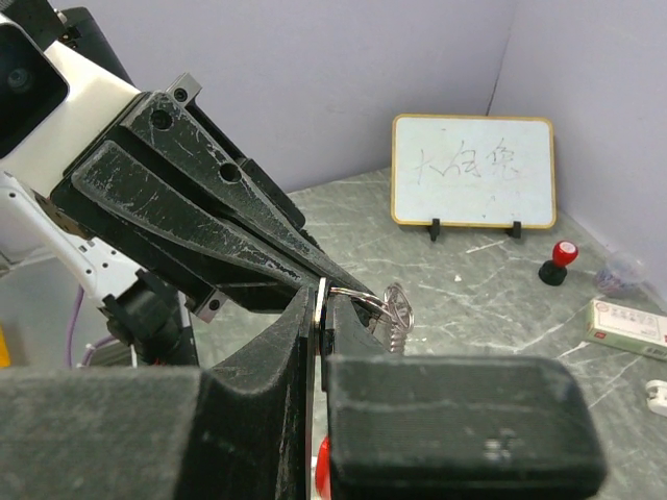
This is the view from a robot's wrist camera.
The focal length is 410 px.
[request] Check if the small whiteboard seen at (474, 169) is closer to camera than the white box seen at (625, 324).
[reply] no
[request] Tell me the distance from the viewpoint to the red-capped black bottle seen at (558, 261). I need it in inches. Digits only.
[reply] 26
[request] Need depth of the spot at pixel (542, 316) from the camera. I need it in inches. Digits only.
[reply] 25
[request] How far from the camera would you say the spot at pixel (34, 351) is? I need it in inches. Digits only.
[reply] 24
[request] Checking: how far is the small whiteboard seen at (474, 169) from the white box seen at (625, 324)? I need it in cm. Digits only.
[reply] 35
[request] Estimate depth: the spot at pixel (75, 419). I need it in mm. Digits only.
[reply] 33
